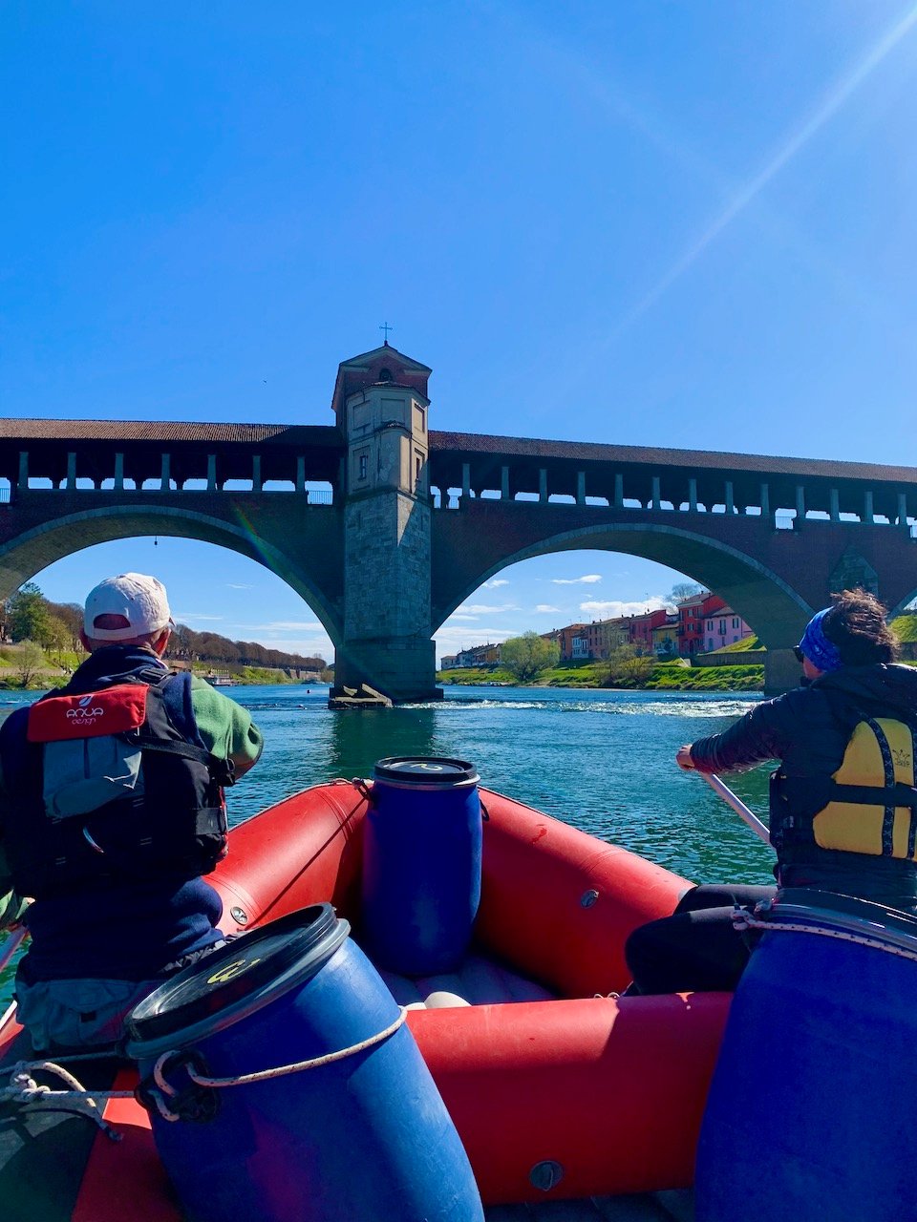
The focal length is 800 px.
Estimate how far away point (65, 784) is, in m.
1.21
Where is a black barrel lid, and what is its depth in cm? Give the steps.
Location: (237, 972)
Opposite edges: (127, 1030), (343, 920)
Apparent span = sqrt((343 - 127)**2 + (1030 - 920)**2) = 242 px
Real span ~ 33.0 cm
Depth = focal length * real span / apparent span = 800 * 33.0 / 242 = 109.1 cm
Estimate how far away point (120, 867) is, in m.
1.23
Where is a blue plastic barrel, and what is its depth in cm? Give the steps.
Location: (420, 863)
Opposite edges: (414, 976), (428, 758)
Apparent span = sqrt((428 - 414)**2 + (976 - 758)**2) = 218 px
Real span ~ 62.9 cm
Depth = focal length * real span / apparent span = 800 * 62.9 / 218 = 230.8 cm
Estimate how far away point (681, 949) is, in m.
1.54
